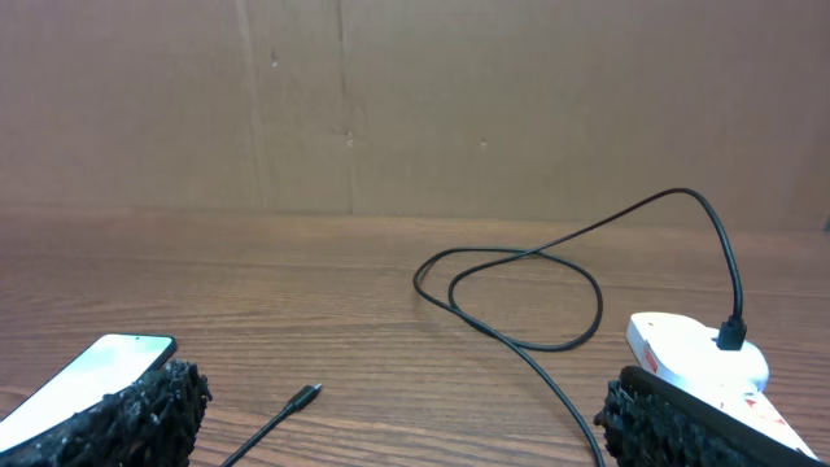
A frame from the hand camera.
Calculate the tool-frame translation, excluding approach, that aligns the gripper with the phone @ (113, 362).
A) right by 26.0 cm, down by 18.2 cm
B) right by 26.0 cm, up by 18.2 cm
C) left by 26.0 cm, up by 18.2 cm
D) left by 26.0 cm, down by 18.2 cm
D)
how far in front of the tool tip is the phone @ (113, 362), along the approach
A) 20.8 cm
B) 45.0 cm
A)
